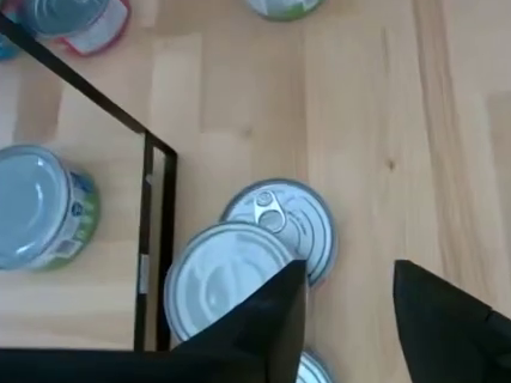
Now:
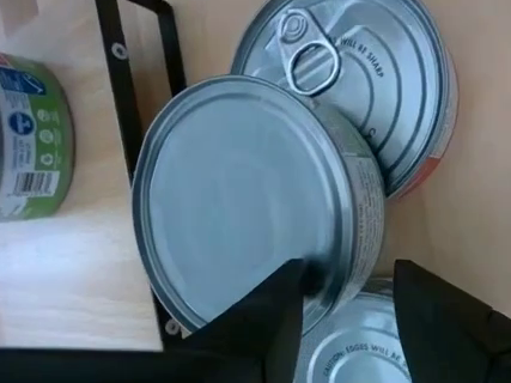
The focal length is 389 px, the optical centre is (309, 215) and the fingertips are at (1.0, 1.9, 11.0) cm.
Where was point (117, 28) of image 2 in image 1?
[151, 165]
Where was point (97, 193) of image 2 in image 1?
[106, 262]
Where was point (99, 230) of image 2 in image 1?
[99, 286]
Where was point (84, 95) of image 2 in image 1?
[115, 198]
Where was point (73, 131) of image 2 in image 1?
[98, 218]
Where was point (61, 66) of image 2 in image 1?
[98, 176]
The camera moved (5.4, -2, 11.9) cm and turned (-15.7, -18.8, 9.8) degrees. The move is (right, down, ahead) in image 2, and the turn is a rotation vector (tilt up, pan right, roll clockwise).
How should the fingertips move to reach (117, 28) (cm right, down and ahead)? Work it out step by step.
Match in image 1: (151, 165)
Lens distortion: small
With the camera's turn undone = (151, 165) rotated by (15.7, 18.8, -9.8) degrees = (266, 76)
Disparity in x = 266 - 117 = 149 px
Pixels from centre = 266 - 309 = -43 px
Depth = (focal length * move right - pixels from centre * move ahead) / disparity = (389 * 5.4 - (-43) * 11.9) / 149 = (2100.6 - (-511.7)) / 149 = 2612.3 / 149 = 17.5 cm
Right of the camera = (x - centre x) * depth / focal length = (117 - 309) * 17.5 / 389 = -8.6 cm
Down from the camera = (y - centre y) * depth / focal length = (28 - 215) * 17.5 / 389 = -8.4 cm
From the fingertips = (right, down, depth) - fingertips = (-8.6, -8.4, 17.5) - (1.0, 1.9, 11.0) = (-9.6, -10.3, 6.5) cm
Between the fingers? no
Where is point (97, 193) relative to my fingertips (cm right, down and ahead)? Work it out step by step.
Match in image 1: (106, 262)
Lens distortion: small
With the camera's turn undone = (106, 262) rotated by (15.7, 18.8, -9.8) degrees = (251, 175)
Disparity in x = 251 - 97 = 154 px
Pixels from centre = 251 - 309 = -58 px
Depth = (focal length * move right - pixels from centre * move ahead) / disparity = (389 * 5.4 - (-58) * 11.9) / 154 = (2100.6 - (-690.2)) / 154 = 2790.8 / 154 = 18.1 cm
Right of the camera = (x - centre x) * depth / focal length = (97 - 309) * 18.1 / 389 = -9.9 cm
Down from the camera = (y - centre y) * depth / focal length = (193 - 215) * 18.1 / 389 = -1.0 cm
From the fingertips = (right, down, depth) - fingertips = (-9.9, -1.0, 18.1) - (1.0, 1.9, 11.0) = (-10.9, -2.9, 7.1) cm
Between the fingers? no
